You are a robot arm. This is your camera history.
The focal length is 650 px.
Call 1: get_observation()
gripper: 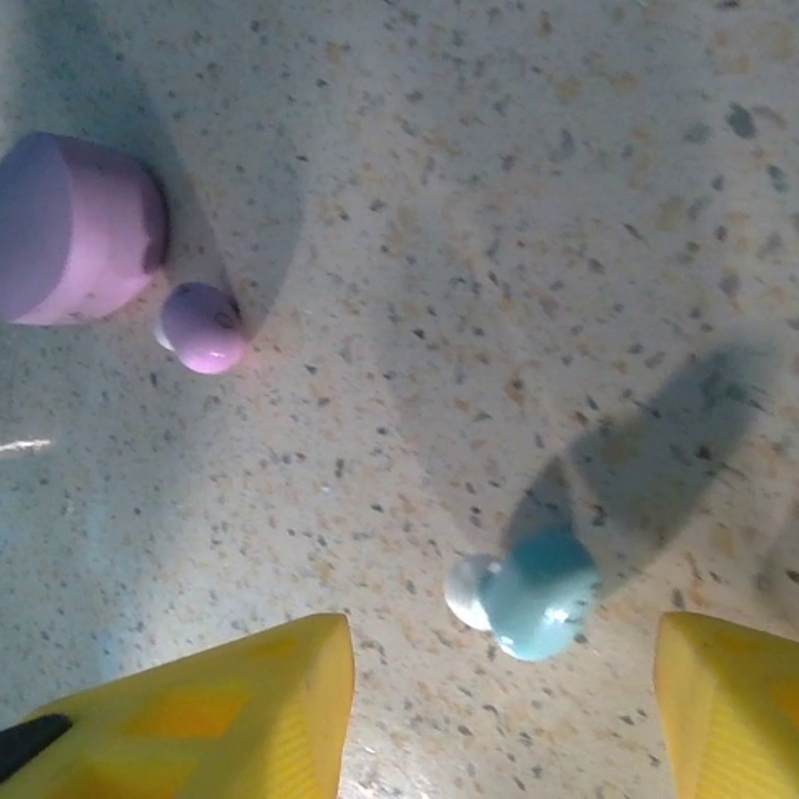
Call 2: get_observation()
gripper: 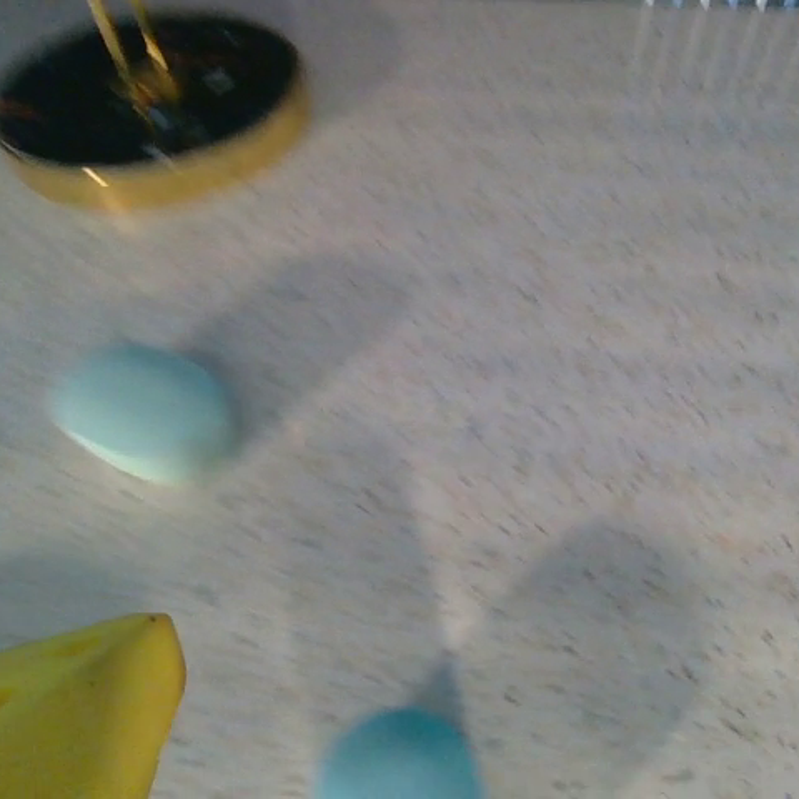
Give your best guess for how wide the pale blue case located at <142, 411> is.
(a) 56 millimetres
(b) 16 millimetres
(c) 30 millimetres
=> (a) 56 millimetres
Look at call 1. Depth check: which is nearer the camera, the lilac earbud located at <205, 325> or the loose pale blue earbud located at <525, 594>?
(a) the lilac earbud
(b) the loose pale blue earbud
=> (b) the loose pale blue earbud
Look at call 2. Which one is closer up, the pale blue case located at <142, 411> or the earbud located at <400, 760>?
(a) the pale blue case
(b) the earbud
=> (b) the earbud
